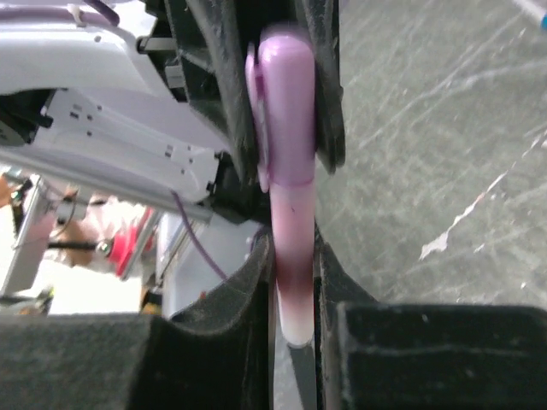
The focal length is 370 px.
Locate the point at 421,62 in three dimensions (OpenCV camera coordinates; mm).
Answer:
(185, -178, 442)

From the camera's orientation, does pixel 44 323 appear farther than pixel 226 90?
No

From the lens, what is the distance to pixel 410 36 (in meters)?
0.48

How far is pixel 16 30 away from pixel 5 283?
0.85 metres

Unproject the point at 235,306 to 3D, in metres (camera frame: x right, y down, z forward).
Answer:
(-0.008, 0.022, 0.083)

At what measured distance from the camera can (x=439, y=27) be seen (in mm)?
433

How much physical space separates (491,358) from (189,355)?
33 millimetres

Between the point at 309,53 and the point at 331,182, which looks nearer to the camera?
the point at 309,53

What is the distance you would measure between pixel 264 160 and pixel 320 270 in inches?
1.42

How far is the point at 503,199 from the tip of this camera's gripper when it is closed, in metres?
0.24

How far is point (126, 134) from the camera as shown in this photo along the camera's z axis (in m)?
0.46

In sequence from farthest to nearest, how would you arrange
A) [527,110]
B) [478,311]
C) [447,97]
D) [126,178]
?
[126,178], [447,97], [527,110], [478,311]

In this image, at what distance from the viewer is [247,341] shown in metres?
0.06

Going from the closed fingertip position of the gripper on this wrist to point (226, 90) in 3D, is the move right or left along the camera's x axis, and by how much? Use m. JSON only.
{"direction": "left", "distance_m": 0.024}

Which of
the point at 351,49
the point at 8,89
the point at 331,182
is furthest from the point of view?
the point at 351,49

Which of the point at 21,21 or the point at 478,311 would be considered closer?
the point at 478,311

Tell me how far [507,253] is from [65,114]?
451 millimetres

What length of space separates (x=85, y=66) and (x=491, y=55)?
0.37m

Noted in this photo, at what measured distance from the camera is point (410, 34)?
0.48m

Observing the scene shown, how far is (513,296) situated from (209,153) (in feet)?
1.28

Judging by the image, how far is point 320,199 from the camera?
1.776 ft

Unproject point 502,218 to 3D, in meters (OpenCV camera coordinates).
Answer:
(0.193, 0.011, 0.293)

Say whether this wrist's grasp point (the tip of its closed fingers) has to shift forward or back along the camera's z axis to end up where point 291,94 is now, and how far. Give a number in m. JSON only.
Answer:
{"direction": "back", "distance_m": 0.053}

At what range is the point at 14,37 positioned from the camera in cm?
30.5

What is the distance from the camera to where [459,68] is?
0.39 m

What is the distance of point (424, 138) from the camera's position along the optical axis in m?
0.40

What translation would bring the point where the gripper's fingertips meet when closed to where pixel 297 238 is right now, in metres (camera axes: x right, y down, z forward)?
(-0.003, -0.006, -0.021)
